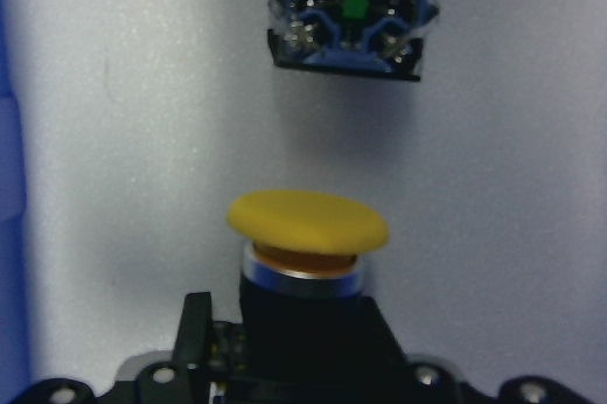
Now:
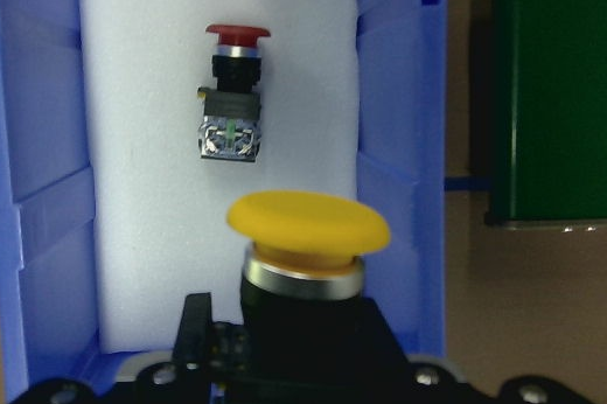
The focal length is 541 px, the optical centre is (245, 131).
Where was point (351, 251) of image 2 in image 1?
moved
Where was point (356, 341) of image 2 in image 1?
on the gripper
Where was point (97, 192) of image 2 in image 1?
[29, 155]
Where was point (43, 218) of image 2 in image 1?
out of view
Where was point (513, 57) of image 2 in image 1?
out of view
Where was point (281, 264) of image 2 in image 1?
moved
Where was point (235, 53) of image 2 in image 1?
out of view
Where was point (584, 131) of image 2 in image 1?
out of view
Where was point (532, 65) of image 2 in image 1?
out of view
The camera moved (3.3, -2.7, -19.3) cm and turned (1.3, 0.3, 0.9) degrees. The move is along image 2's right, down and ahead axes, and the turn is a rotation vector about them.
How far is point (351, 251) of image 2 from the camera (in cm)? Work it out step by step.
Same point in image 1: it moved, so can't triangulate
Estimated depth ≈ 14.2 cm
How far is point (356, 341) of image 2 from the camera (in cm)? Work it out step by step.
Same point in image 1: it moves with the camera, so can't triangulate
Estimated depth ≈ 12.8 cm
